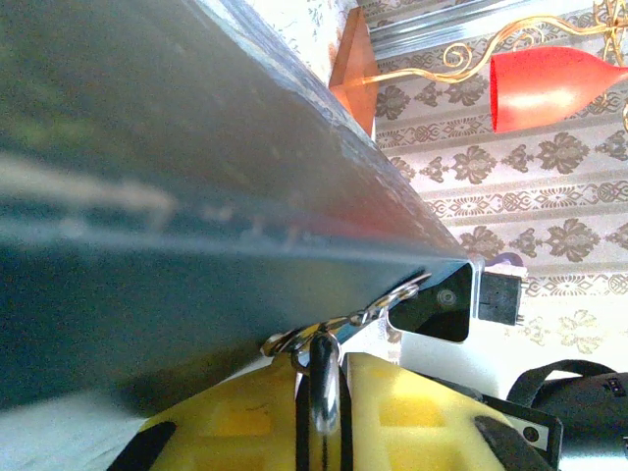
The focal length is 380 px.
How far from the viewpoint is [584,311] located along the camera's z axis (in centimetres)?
58.1

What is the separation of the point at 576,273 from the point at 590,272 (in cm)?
1.8

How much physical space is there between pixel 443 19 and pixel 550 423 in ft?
2.291

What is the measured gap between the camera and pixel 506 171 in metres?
0.638

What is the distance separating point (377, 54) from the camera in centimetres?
72.9

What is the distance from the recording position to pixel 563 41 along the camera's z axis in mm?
621

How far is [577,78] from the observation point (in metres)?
0.367

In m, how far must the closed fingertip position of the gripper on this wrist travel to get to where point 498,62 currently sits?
0.408

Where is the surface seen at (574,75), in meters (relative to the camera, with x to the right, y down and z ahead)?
(0.249, -0.156, 0.366)

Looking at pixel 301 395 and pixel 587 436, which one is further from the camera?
pixel 587 436

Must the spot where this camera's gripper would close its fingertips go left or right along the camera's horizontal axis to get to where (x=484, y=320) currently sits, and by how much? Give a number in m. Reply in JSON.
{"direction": "right", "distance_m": 0.076}

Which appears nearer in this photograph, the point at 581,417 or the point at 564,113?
the point at 581,417

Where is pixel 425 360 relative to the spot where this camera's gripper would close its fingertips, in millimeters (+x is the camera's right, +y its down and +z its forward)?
(53, 28, 98)

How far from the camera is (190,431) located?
0.062 metres

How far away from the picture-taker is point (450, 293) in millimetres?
180

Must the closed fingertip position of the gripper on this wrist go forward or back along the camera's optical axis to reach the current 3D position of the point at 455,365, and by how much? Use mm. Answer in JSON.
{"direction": "forward", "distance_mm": 91}

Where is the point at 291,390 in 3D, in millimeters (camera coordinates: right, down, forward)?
(-5, 30, 75)

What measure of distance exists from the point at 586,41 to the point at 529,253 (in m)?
0.352

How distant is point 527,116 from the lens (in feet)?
1.291

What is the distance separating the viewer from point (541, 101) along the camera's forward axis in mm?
380

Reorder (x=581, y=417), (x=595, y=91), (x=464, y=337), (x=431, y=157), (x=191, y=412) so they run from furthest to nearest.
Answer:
1. (x=431, y=157)
2. (x=595, y=91)
3. (x=581, y=417)
4. (x=464, y=337)
5. (x=191, y=412)

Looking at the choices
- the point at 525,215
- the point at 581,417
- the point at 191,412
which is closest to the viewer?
the point at 191,412

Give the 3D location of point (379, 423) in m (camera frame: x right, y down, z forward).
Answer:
(0.010, 0.031, 0.062)

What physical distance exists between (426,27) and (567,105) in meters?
0.393

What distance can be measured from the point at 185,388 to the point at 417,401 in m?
0.045

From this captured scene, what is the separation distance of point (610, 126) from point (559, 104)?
0.301 meters
